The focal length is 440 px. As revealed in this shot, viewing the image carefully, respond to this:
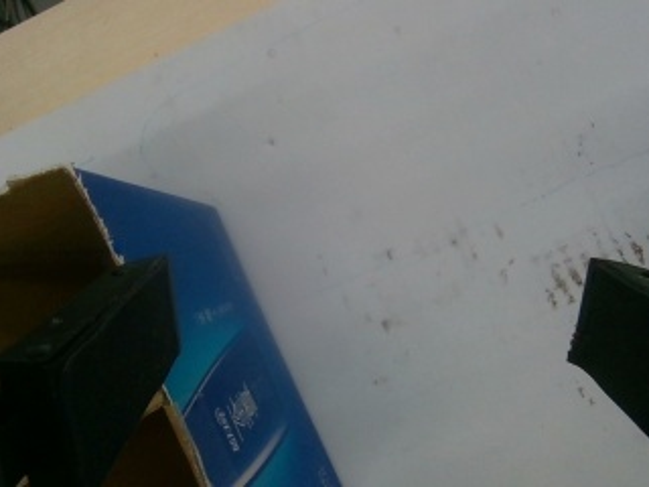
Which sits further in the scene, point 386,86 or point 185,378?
point 386,86

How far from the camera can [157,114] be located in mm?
327

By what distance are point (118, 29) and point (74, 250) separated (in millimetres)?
189

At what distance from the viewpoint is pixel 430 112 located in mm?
309

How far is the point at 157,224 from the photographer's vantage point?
0.216m

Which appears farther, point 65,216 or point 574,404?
point 574,404

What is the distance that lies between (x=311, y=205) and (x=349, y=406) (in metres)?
0.148

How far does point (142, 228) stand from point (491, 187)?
0.228 m

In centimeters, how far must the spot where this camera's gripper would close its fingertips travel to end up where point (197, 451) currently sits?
10.7

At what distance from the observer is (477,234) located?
0.307 meters

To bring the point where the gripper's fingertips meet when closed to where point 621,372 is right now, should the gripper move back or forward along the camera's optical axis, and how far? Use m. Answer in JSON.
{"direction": "back", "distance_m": 0.035}

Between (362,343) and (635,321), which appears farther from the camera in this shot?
(362,343)

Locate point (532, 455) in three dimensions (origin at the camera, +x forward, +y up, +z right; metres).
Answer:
(0.306, -0.150, 0.147)

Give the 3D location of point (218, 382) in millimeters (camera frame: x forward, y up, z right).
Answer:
(205, -65, -50)

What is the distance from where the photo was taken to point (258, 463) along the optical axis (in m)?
0.209

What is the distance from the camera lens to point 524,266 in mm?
304

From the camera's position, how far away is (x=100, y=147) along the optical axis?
0.331m

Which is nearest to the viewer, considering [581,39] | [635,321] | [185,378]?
[635,321]

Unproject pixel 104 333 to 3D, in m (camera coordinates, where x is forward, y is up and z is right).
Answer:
(0.069, -0.014, -0.034)

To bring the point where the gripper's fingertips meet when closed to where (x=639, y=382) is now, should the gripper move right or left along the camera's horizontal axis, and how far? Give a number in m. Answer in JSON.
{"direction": "right", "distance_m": 0.041}

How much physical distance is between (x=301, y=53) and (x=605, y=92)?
21.4 cm

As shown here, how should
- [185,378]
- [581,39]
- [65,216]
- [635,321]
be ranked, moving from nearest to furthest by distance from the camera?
[635,321], [185,378], [65,216], [581,39]

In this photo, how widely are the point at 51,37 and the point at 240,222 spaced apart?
0.712 ft

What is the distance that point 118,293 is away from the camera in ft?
0.253

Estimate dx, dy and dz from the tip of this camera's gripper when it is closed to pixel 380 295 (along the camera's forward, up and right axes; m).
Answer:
(0.201, -0.030, 0.028)

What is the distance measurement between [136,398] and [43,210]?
0.499 feet

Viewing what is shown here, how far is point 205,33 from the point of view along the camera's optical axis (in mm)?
330
